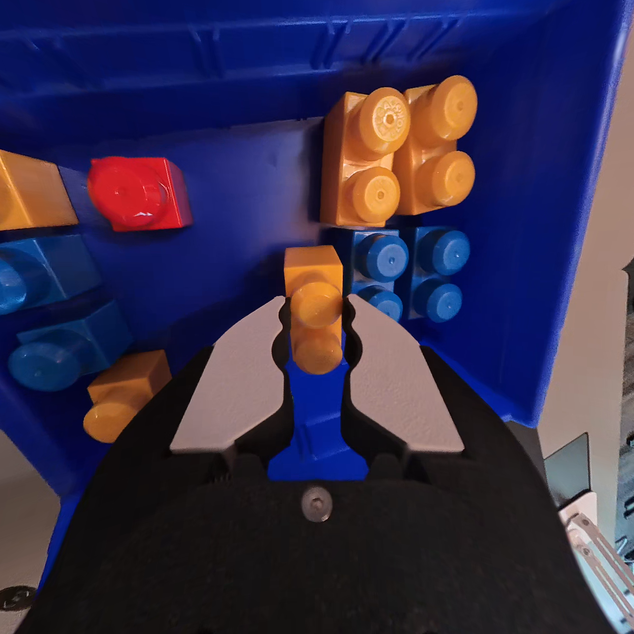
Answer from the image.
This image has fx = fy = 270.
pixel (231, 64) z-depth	10.4 centimeters
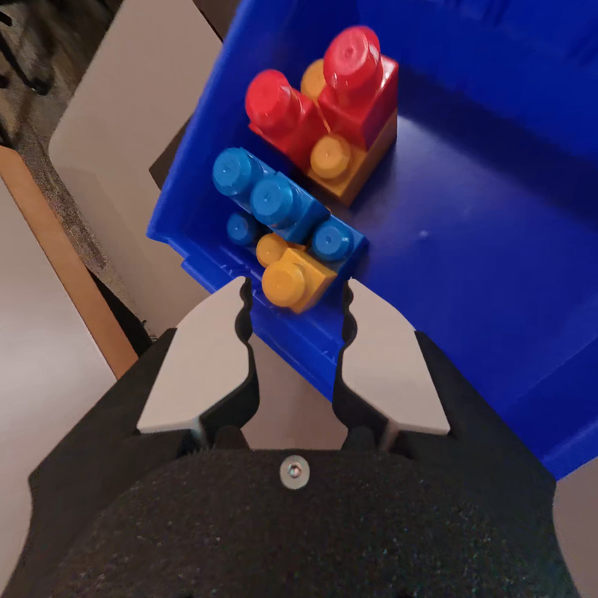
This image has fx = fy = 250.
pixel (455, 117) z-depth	18.2 centimeters
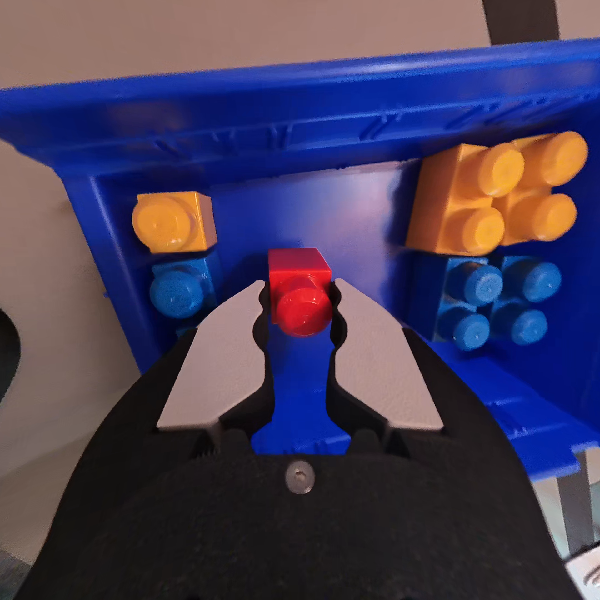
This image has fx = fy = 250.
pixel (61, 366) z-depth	19.6 centimeters
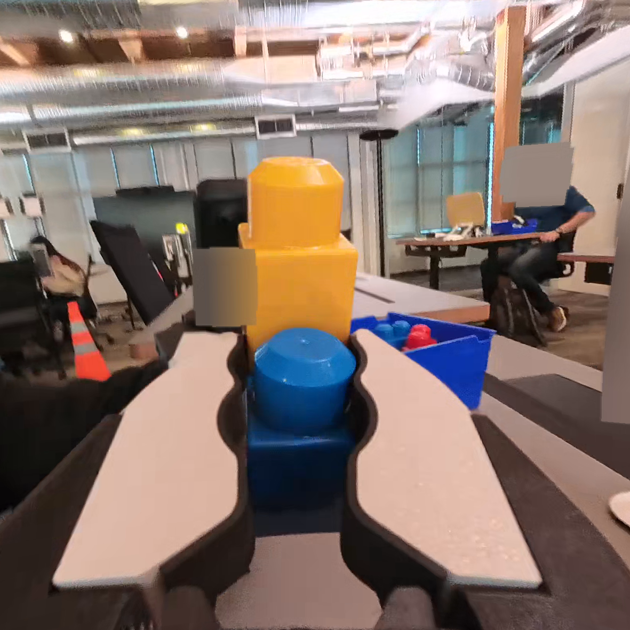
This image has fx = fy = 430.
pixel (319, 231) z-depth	12.0 centimeters
